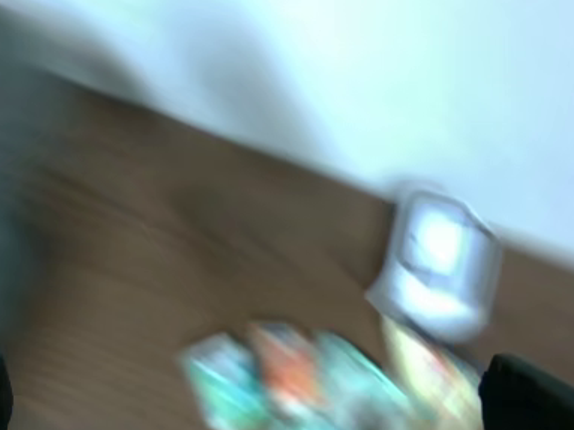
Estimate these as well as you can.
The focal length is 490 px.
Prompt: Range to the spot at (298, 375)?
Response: 0.499 metres

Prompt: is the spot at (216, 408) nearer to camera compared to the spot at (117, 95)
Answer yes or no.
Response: yes

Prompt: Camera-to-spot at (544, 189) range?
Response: 0.513 metres

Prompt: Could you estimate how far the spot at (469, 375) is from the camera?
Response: 0.553 metres

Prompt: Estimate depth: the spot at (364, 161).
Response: 0.546 metres

